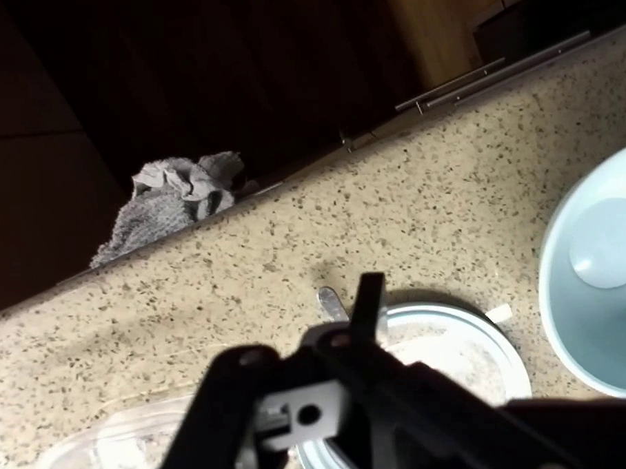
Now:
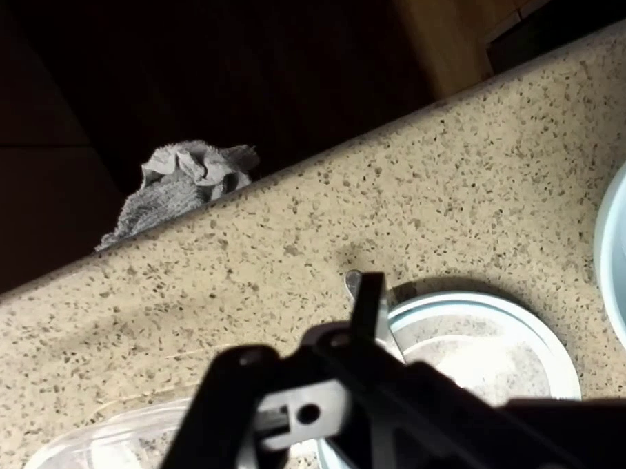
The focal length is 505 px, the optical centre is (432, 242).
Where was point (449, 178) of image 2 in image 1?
[412, 201]
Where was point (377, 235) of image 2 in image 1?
[347, 253]
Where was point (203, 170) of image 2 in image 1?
[189, 186]
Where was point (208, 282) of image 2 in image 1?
[195, 296]
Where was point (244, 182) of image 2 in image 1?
[227, 199]
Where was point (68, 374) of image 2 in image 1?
[73, 377]
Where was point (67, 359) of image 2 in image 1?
[72, 364]
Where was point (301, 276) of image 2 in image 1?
[279, 290]
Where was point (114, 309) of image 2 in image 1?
[112, 321]
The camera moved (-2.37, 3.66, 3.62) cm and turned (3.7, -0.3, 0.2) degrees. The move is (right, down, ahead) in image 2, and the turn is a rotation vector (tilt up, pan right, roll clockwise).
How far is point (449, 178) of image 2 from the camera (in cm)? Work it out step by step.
In image 1: (412, 201)
Lens distortion: small
With the camera's turn undone = (412, 201) rotated by (-3.7, 0.3, -0.2) degrees = (415, 234)
Parallax in y = 234 − 178 = 56 px
Pixels from centre = 234 − 242 = -8 px
Depth = (focal length × move down − pixels from centre × move ahead) / parallax = (505 × 3.66 − (-8) × 3.62) / 56 = (1848.3 − (-28.96)) / 56 = 1877.26 / 56 = 33.5 cm
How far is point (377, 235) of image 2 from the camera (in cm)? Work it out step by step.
In image 1: (347, 253)
Lens distortion: small
With the camera's turn undone = (347, 253) rotated by (-3.7, 0.3, -0.2) degrees = (350, 286)
Parallax in y = 286 − 235 = 51 px
Pixels from centre = 286 − 242 = 44 px
Depth = (focal length × move down − pixels from centre × move ahead) / parallax = (505 × 3.66 − 44 × 3.62) / 51 = (1848.3 − 159.28) / 51 = 1689.02 / 51 = 33.1 cm
